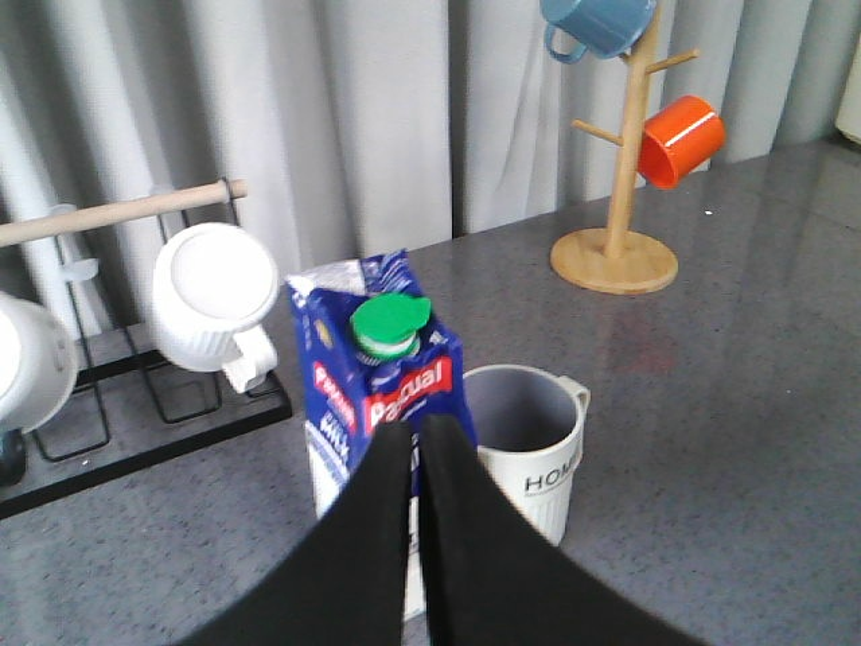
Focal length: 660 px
When sorting by increasing size, is it an error if the green cap @ <386, 322> comes earlier than the cup @ <217, 275>?
No
If the green cap @ <386, 322> were turned to face the cup @ <217, 275>, would it be facing to the left or right in the photo?
Left
Swinging the camera left or right: which one points it more away from the cup @ <217, 275>?
Right
If only a small patch of counter is free, is the green cap @ <386, 322> the better one to put there rather than the cup @ <217, 275>?
Yes
